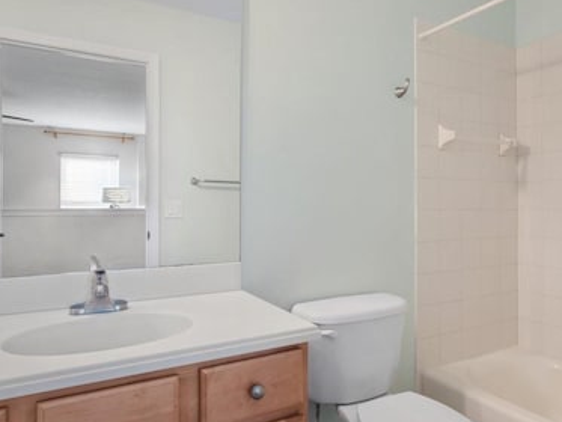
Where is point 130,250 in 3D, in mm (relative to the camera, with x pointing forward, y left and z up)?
(1512, 471, -126)

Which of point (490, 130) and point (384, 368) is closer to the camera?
point (384, 368)

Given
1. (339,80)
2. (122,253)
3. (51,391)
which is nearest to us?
(51,391)

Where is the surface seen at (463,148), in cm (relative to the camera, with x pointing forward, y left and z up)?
(212, -91, 31)

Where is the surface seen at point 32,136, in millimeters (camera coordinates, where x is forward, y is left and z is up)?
(1422, 720, 221)

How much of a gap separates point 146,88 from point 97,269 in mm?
606

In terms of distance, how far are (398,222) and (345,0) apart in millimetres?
972

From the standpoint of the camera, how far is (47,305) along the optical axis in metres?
1.41

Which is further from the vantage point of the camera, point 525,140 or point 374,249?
point 525,140

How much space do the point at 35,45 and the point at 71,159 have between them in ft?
1.11

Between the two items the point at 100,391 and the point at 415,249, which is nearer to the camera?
the point at 100,391

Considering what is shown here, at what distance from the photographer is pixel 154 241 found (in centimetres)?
155

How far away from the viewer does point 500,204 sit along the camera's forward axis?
224 cm

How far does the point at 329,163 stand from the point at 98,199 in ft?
2.76

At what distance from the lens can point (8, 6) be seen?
137 centimetres

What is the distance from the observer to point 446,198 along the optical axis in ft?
6.83

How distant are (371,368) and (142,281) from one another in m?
0.85

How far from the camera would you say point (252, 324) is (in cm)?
121

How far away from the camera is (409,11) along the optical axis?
6.49 ft

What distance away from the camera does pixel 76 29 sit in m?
1.46

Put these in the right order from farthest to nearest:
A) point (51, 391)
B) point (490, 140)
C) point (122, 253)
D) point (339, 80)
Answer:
point (490, 140)
point (339, 80)
point (122, 253)
point (51, 391)

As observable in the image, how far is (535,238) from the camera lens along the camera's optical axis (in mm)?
2239

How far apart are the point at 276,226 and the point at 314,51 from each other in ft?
2.33
